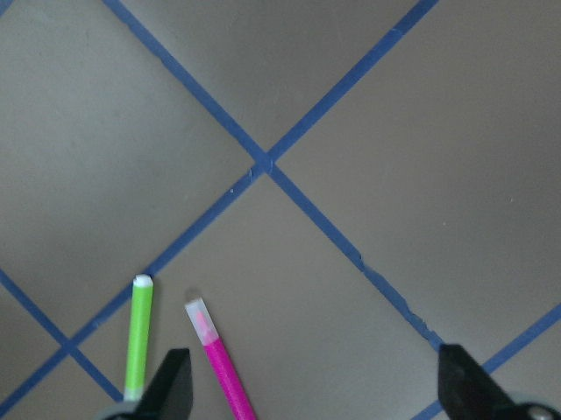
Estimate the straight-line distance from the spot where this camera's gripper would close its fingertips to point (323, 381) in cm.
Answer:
19.9

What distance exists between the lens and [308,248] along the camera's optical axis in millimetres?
325

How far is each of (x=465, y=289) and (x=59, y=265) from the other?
33.6 centimetres

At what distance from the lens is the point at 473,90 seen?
0.30 metres

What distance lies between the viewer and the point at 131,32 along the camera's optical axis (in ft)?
1.05

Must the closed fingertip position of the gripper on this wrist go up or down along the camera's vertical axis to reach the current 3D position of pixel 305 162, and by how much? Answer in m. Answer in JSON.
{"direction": "up", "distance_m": 0.095}

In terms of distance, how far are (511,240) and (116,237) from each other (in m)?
0.31

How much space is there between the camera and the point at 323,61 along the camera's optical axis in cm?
30.6

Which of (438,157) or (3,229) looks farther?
(3,229)

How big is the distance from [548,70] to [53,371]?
0.47 meters

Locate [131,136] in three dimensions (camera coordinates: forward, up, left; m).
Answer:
(0.329, 0.060, 0.121)

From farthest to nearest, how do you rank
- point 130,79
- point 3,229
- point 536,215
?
point 3,229 > point 130,79 > point 536,215

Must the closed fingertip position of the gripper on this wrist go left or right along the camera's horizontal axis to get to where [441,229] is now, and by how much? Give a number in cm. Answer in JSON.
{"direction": "right", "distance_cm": 11.0}

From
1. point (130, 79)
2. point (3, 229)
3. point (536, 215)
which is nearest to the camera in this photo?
point (536, 215)

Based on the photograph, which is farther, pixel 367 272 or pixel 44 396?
pixel 44 396

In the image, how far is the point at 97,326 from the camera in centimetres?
35.4

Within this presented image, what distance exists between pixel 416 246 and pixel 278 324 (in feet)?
0.42

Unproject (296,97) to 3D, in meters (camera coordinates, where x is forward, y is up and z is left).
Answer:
(0.312, 0.086, -0.011)

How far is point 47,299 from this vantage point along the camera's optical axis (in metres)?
0.36

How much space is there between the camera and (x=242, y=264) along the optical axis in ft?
1.09

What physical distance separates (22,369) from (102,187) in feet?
0.62

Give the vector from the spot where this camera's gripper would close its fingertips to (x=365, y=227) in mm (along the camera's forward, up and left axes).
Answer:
(158, 44, -53)

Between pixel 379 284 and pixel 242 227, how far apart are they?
0.12m

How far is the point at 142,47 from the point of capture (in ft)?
1.05

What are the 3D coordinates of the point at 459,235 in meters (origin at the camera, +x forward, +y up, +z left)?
(0.311, -0.020, -0.135)

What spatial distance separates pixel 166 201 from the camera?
13.11 inches

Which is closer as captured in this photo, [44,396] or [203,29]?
[203,29]
